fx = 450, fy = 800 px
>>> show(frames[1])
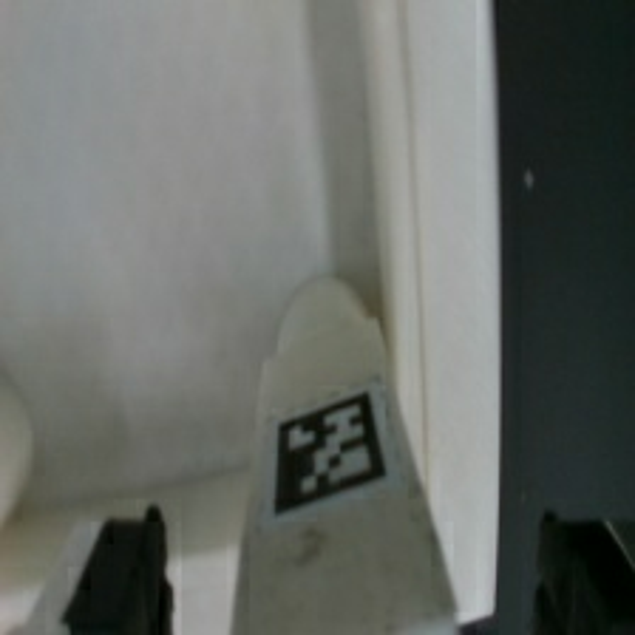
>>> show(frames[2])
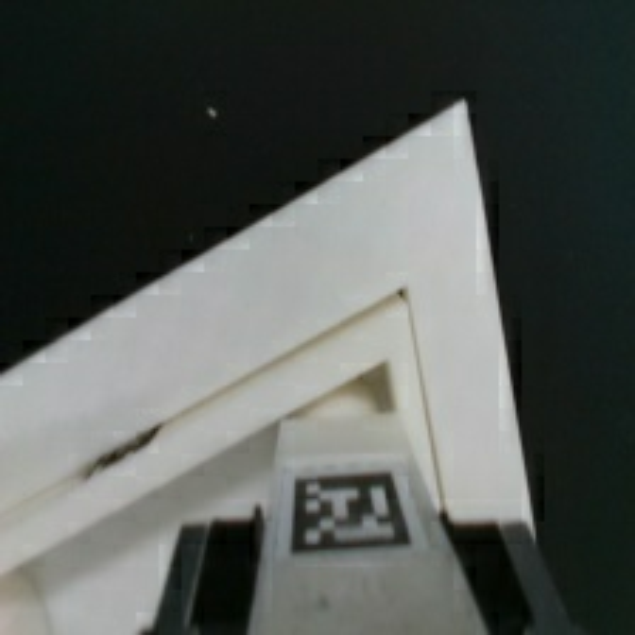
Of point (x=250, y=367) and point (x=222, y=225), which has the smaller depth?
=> point (x=250, y=367)
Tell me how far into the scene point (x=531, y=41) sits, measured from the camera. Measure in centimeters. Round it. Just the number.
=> 13
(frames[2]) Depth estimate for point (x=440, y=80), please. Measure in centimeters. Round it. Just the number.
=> 13
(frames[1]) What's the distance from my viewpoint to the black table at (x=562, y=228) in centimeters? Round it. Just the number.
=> 15
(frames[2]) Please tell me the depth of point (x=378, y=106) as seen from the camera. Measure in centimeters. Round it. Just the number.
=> 14
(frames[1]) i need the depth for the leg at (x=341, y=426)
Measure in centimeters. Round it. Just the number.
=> 9
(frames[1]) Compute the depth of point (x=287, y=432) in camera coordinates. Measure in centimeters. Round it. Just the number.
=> 10
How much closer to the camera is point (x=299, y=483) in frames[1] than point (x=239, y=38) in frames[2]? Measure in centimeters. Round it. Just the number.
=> 5
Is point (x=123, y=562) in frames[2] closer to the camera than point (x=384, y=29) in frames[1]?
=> no
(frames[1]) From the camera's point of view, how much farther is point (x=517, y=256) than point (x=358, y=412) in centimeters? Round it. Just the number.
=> 5
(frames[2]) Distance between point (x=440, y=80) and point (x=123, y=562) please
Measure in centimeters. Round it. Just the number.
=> 13
